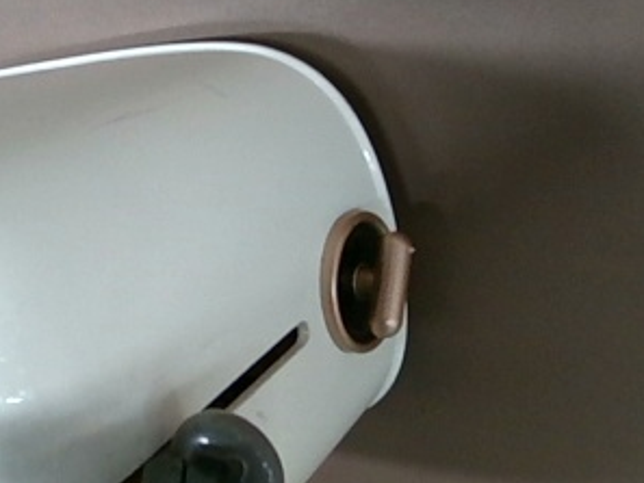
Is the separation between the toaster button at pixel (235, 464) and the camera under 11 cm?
No

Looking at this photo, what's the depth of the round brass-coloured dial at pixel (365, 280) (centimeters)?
23.1 cm

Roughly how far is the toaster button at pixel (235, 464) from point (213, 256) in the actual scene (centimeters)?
5.0 cm

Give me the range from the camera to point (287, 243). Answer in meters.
0.209 m

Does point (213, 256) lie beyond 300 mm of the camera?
No

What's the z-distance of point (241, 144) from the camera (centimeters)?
20.9 cm

